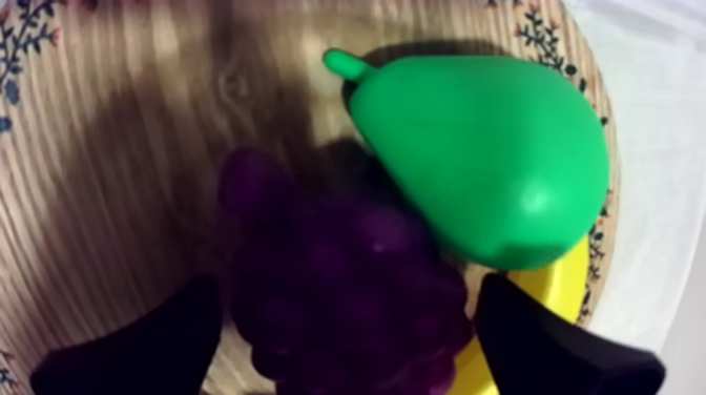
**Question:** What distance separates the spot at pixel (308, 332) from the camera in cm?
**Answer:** around 9.4 centimetres

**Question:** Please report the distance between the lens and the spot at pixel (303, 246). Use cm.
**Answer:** around 9.6 centimetres

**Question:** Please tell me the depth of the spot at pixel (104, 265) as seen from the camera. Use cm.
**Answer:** around 11.4 centimetres

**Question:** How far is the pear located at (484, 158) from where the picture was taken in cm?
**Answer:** around 9.4 centimetres

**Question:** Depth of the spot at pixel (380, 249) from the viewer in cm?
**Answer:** around 9.8 centimetres

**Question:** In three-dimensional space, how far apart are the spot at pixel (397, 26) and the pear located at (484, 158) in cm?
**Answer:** around 5.4 centimetres

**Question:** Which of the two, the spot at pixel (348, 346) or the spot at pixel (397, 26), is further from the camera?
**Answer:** the spot at pixel (397, 26)

